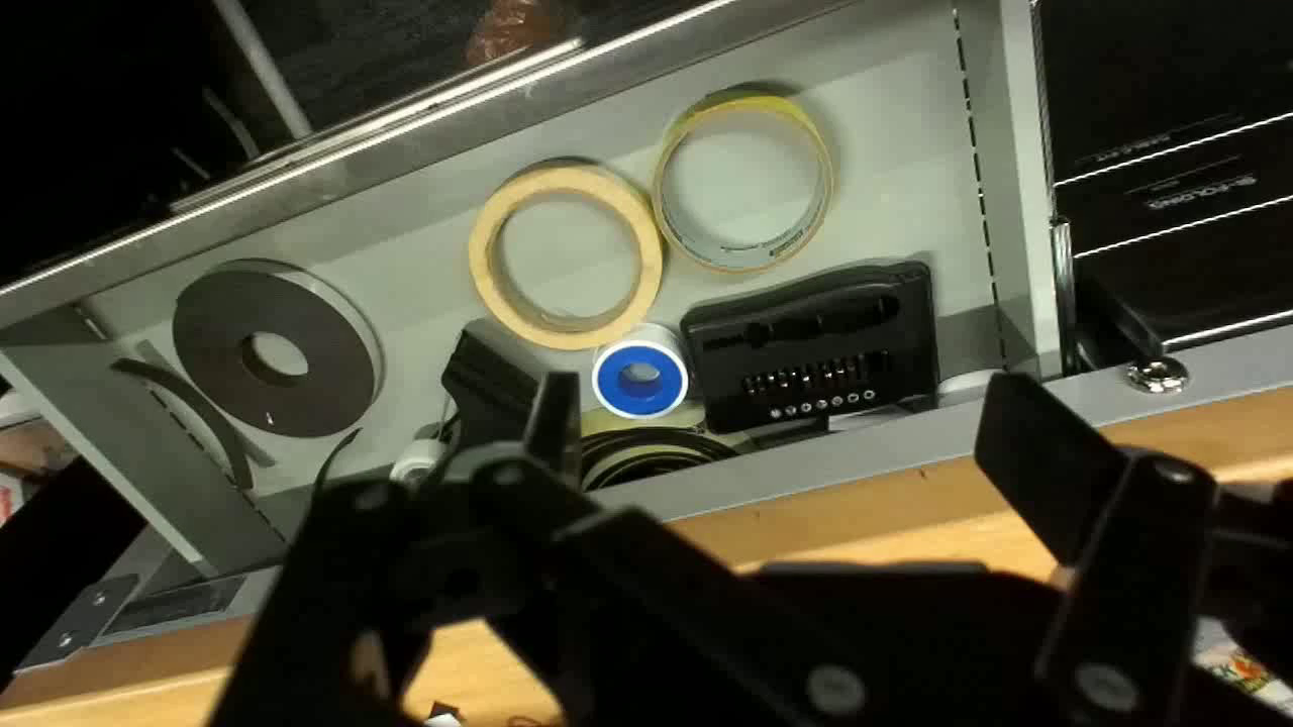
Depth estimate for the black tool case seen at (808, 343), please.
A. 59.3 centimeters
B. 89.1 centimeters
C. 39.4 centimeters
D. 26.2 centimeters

C. 39.4 centimeters

